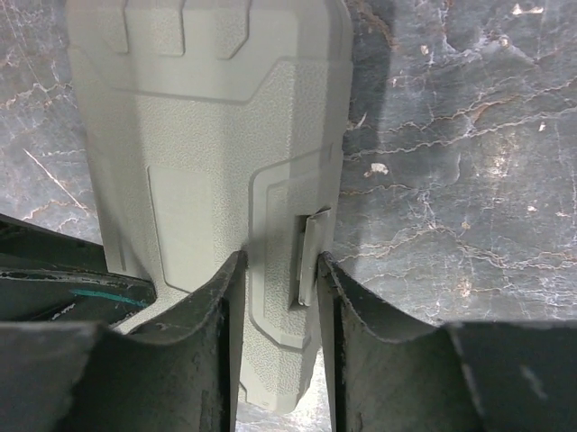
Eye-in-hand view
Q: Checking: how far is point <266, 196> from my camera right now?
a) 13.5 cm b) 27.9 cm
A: a
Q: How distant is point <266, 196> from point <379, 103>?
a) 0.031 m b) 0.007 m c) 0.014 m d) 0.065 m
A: d
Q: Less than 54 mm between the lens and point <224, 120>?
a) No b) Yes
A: a
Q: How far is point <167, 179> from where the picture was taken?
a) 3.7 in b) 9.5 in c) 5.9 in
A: c
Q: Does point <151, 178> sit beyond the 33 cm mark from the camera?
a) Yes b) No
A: b
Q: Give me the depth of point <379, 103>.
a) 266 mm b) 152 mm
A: b
